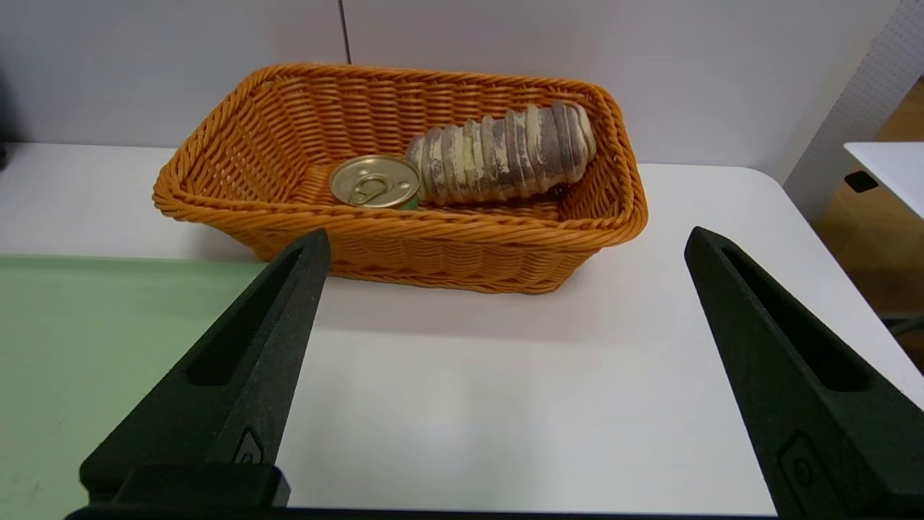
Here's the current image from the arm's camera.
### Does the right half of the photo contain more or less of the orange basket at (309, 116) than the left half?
less

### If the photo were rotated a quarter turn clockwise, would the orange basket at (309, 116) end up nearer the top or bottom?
top

